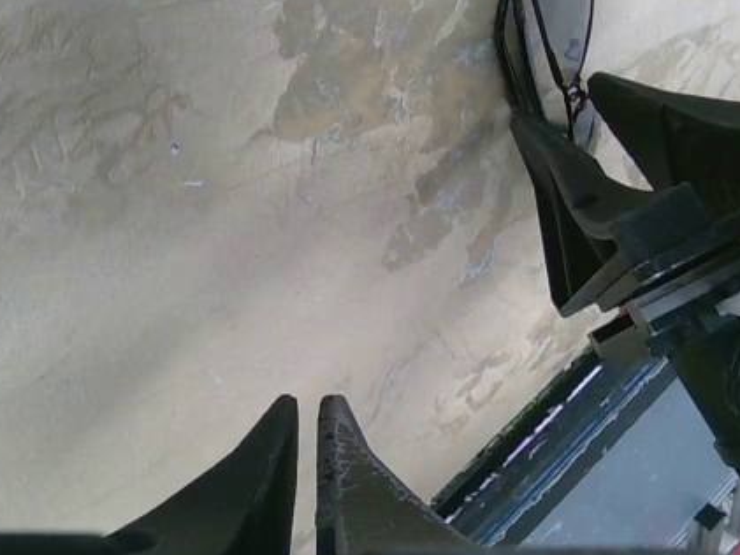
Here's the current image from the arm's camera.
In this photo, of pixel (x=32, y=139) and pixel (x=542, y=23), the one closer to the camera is pixel (x=32, y=139).
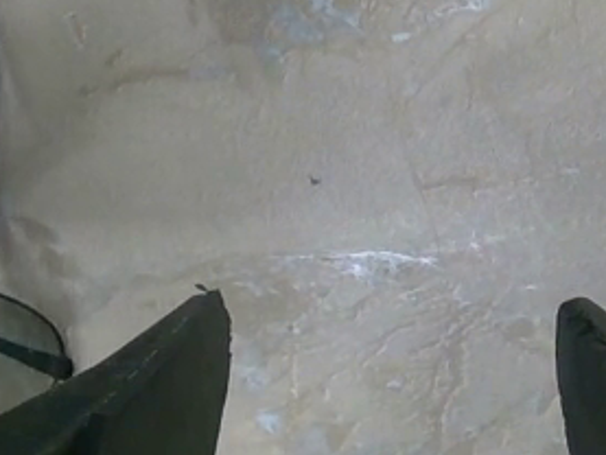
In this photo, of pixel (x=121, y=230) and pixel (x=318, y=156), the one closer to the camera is pixel (x=318, y=156).
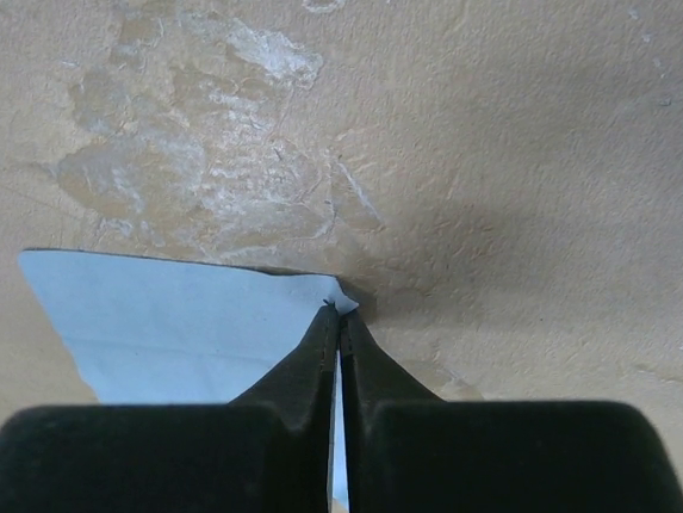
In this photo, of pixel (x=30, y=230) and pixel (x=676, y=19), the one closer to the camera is pixel (x=676, y=19).
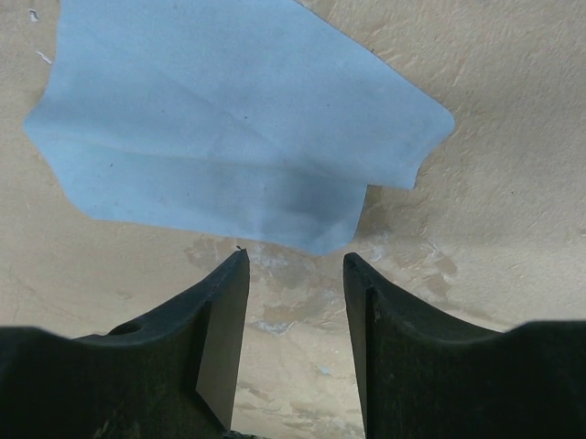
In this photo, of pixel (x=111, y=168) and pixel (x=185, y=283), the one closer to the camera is pixel (x=111, y=168).
